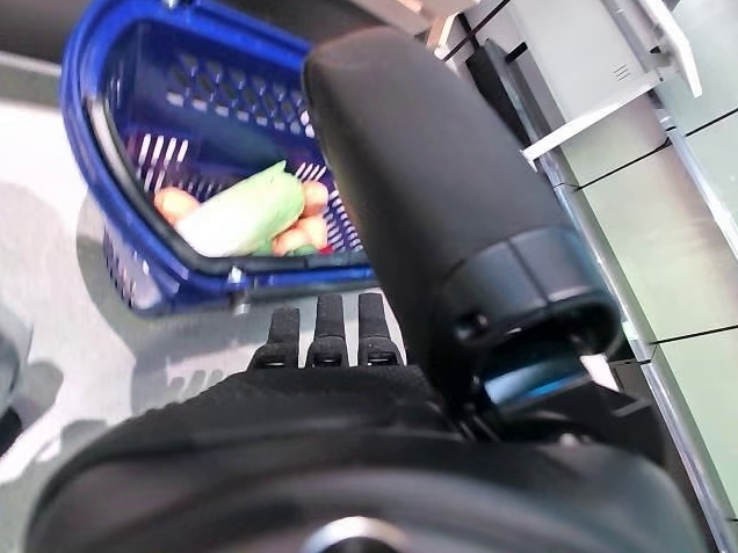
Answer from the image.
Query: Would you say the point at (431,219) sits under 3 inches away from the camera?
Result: Yep.
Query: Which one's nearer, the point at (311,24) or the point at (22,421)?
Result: The point at (22,421).
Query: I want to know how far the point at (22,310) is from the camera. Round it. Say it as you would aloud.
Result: Sixteen inches.
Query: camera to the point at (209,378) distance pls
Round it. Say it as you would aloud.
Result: Twenty inches.
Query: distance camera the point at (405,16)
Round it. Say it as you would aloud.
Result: Twenty inches.
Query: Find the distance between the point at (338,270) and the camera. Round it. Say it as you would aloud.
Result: Eleven inches.
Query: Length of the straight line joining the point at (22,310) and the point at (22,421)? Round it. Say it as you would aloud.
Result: Five inches.
